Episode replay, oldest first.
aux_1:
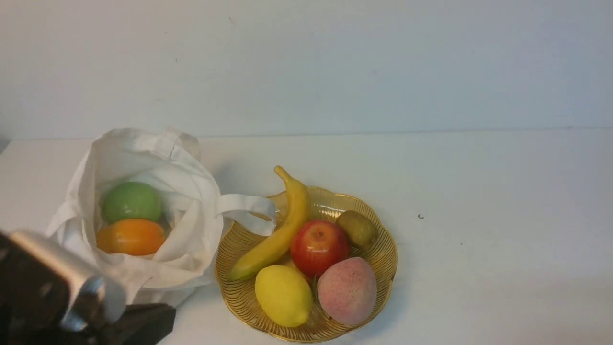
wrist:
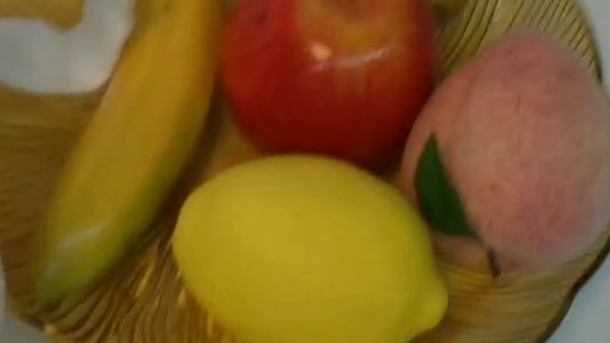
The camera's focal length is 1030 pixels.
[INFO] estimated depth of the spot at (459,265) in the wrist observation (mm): 331
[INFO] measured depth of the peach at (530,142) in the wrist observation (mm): 309
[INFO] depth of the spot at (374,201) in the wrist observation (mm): 309
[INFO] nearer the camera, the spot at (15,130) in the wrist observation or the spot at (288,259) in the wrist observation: spot at (288,259) in the wrist observation
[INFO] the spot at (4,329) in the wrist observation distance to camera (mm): 340
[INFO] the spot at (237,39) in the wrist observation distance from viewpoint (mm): 349
